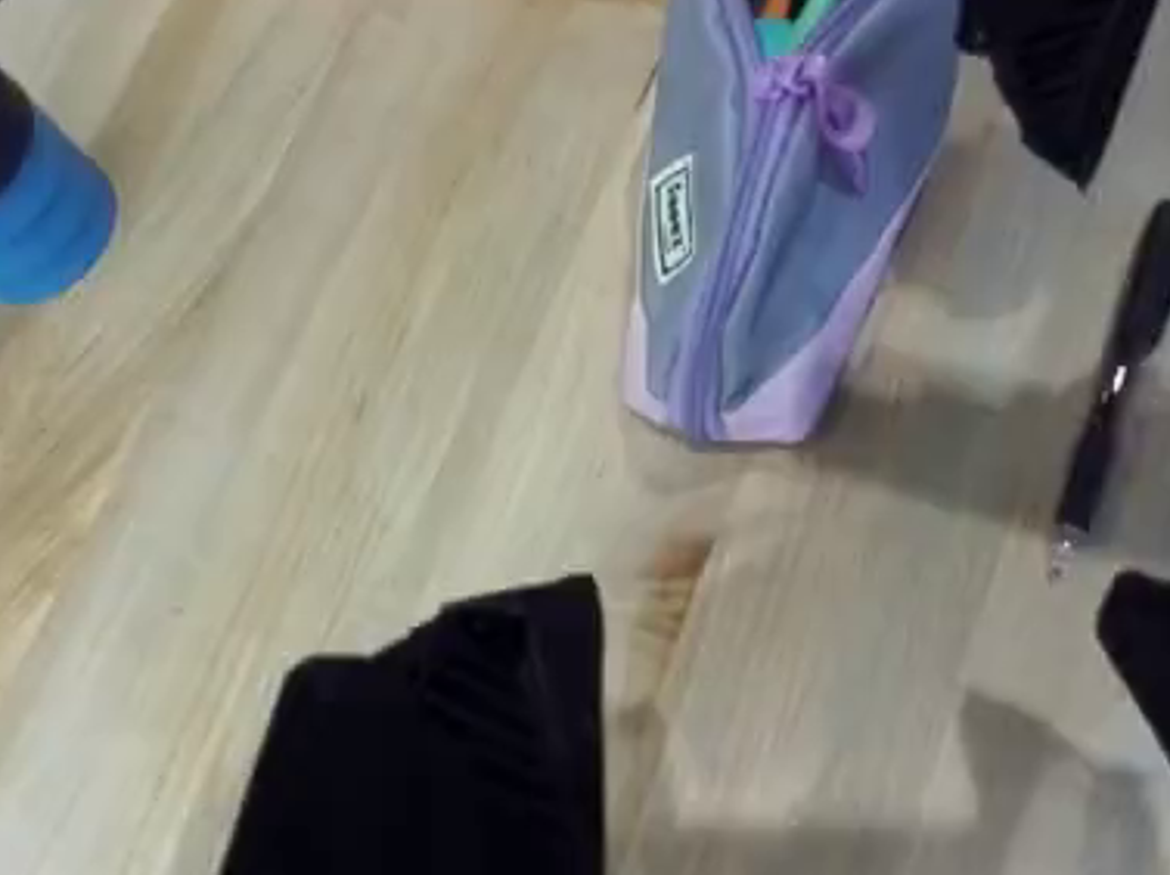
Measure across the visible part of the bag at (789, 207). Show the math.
Actual span ≈ 12.8 cm
Endpoints: (759, 443), (812, 34)
Span in the image = √((812 − 759)² + (443 − 34)²) = 412 px
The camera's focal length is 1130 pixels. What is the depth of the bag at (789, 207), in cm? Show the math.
Depth = focal length × actual span / span in the image = 1130 × 12.8 / 412 = 35.1 cm
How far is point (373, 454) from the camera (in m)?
0.427
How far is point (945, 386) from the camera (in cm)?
39.9
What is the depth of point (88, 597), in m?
0.428
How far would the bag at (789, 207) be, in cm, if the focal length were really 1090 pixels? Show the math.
Depth = focal length × actual span / span in the image = 1090 × 12.8 / 412 = 33.9 cm
